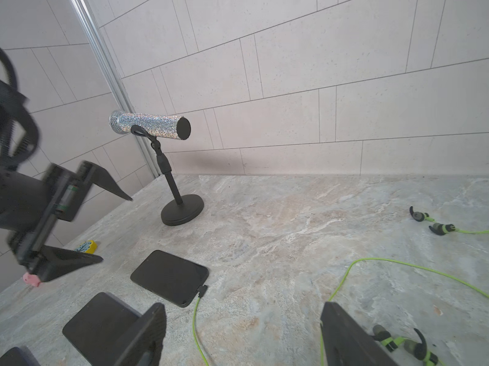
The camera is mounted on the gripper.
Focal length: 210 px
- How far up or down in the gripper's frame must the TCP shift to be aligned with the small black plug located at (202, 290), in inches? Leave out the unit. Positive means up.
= -7.7
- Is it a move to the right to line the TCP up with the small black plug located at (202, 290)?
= No
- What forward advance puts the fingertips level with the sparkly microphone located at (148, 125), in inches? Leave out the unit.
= 14.4
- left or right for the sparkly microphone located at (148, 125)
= left
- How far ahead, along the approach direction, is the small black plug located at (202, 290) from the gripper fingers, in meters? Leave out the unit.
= 0.175
